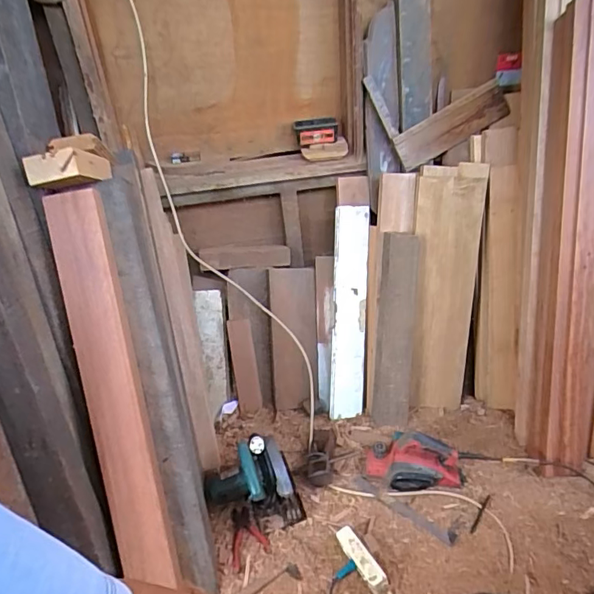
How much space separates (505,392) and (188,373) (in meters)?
1.02

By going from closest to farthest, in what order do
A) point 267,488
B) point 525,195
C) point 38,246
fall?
point 38,246 < point 267,488 < point 525,195

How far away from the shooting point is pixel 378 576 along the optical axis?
3.597ft

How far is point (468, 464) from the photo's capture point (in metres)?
1.41

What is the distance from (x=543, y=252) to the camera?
1409 millimetres

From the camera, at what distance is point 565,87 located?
1374 millimetres

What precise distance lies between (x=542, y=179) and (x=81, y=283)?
125.3 cm

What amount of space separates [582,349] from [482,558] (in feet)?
1.98

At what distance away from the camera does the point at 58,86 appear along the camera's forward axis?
1.20 m

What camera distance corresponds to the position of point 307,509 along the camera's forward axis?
1314 mm

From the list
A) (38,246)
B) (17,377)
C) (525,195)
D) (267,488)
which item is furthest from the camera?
(525,195)

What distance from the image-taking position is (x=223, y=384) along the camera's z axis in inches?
64.82

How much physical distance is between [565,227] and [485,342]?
0.47 meters

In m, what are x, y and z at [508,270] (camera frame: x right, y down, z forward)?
(0.681, -0.085, 1.545)

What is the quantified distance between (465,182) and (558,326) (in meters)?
0.51

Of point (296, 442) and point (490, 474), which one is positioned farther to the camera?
point (296, 442)

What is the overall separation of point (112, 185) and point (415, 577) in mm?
1129

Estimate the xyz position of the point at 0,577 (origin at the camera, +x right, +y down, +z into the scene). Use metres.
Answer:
(-0.145, 0.137, 0.235)

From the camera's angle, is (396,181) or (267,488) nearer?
(267,488)

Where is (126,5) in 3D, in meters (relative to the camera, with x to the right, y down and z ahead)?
(-0.397, -0.677, 1.115)

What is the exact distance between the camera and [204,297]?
1627 millimetres

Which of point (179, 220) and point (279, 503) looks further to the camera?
point (179, 220)

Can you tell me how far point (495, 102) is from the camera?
1627 mm
